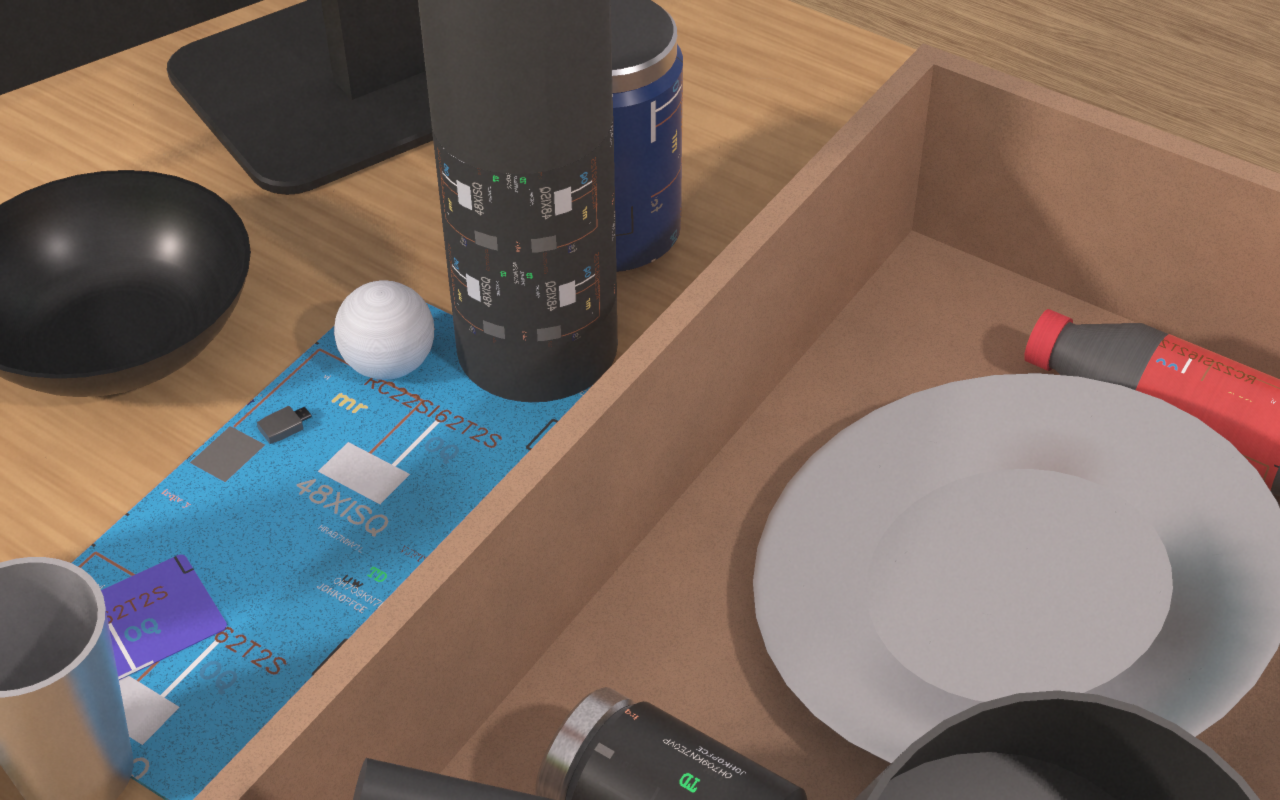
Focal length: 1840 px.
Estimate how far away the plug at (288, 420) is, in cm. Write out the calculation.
Real span ≈ 2.7 cm
Edges: (262, 434), (308, 411)
Span in pixels = sqrt((308 - 262)^2 + (434 - 411)^2) = 51 px
Distance = focal length * real span / span in pixels = 1840 * 2.7 / 51 = 97.4 cm
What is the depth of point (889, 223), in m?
1.029
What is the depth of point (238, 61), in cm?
117.5
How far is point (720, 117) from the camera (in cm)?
114.8
